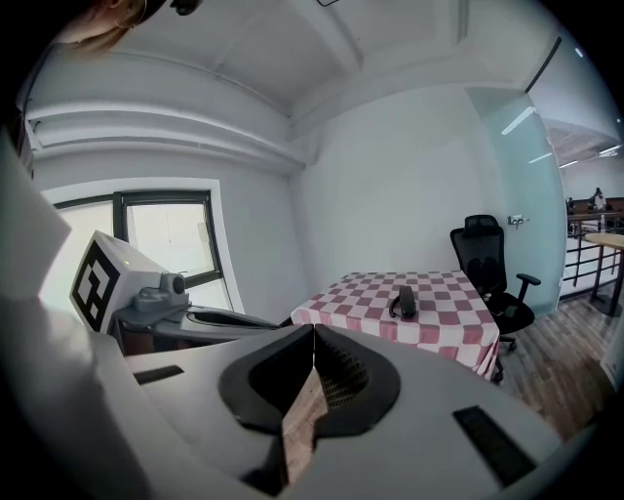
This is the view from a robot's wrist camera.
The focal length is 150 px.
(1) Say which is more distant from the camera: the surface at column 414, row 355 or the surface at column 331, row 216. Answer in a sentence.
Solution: Between the surface at column 414, row 355 and the surface at column 331, row 216, the one lying at greater depth is the surface at column 331, row 216.
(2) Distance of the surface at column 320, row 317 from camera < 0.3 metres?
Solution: No
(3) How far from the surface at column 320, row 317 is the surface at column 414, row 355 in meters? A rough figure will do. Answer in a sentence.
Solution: The 3D distance between the surface at column 414, row 355 and the surface at column 320, row 317 comes to 0.6 metres.
